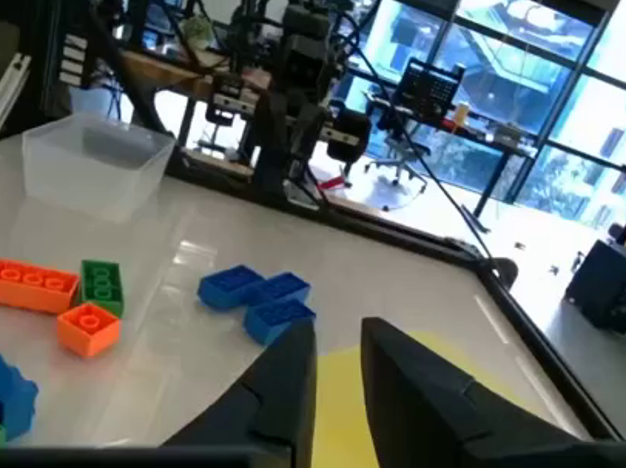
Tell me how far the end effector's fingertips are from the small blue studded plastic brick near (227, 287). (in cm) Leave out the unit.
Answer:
37.4
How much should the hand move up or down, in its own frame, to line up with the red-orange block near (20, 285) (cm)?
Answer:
9.3 down
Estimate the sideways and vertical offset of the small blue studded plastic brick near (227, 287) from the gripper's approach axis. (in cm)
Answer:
8.0 left / 13.7 down
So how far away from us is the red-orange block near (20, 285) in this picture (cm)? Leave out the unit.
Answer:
36.9
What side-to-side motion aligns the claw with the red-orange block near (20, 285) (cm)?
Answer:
21.7 left
